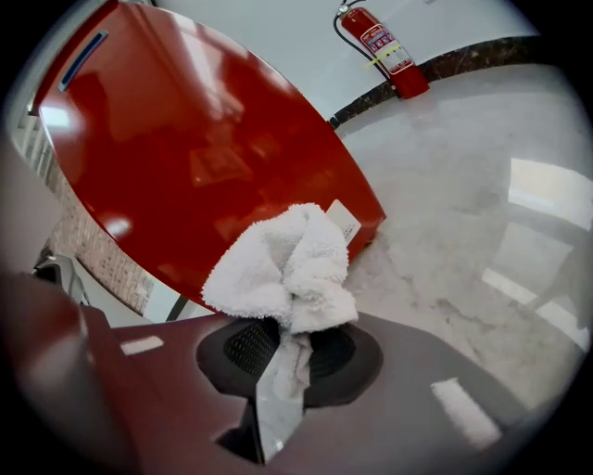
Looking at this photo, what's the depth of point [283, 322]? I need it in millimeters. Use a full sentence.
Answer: From the look of it, point [283, 322] is 82 millimetres from the camera.
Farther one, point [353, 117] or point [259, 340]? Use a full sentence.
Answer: Of point [353, 117] and point [259, 340], the more distant from the viewpoint is point [353, 117].
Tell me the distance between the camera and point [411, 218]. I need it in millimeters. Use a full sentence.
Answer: Point [411, 218] appears at a camera distance of 105 millimetres.
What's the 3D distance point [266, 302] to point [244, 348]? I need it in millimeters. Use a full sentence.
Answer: The actual distance between point [266, 302] and point [244, 348] is close to 29 millimetres.
